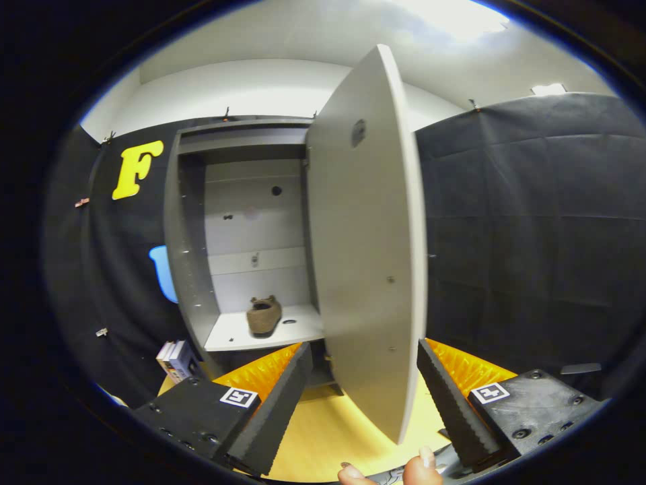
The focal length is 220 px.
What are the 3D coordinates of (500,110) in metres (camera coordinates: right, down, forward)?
(0.730, -0.707, 0.551)

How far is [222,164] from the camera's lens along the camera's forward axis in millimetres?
677

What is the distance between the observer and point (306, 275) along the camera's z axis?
769mm

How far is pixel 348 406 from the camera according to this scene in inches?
19.56

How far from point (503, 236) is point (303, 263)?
2.612ft

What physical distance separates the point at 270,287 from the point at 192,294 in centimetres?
30.9

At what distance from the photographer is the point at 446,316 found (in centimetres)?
94.0

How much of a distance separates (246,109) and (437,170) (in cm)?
104.9

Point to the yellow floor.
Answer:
[326,438]

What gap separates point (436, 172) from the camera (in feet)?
3.213

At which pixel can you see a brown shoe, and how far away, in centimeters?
[264, 315], 52.0 centimeters

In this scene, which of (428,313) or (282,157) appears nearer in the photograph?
(282,157)

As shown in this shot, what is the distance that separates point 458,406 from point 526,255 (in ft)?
2.896

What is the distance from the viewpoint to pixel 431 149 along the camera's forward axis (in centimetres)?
98.6

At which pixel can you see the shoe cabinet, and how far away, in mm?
[191, 249], 529 mm

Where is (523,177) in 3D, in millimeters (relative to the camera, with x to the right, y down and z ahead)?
(752, -311, 551)

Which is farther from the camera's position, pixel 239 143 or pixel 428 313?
pixel 428 313

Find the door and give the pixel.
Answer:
[366, 256]

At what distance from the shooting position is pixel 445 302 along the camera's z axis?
37.52 inches

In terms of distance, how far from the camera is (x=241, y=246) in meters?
0.719

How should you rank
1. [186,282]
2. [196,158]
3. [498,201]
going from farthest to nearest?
1. [498,201]
2. [196,158]
3. [186,282]
